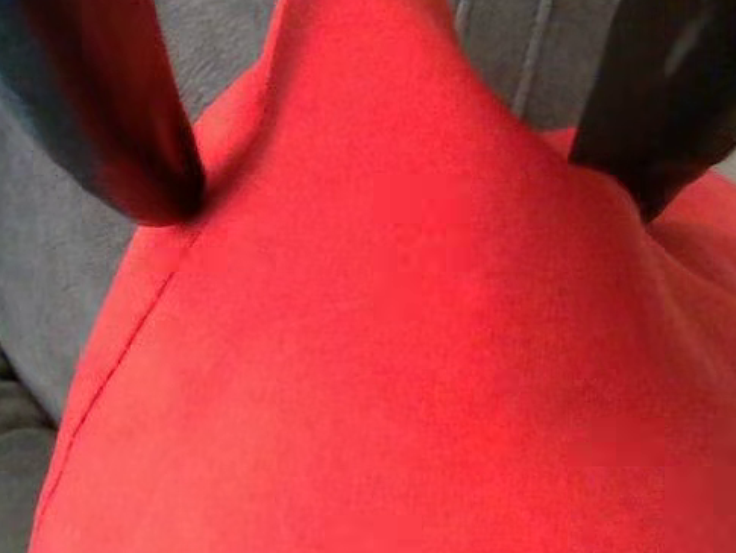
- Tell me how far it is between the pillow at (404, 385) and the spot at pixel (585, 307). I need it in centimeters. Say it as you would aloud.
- Two centimetres
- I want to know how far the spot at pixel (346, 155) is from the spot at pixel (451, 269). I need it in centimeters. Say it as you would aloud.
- Two centimetres
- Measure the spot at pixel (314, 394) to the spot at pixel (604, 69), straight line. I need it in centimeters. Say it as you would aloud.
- Five centimetres
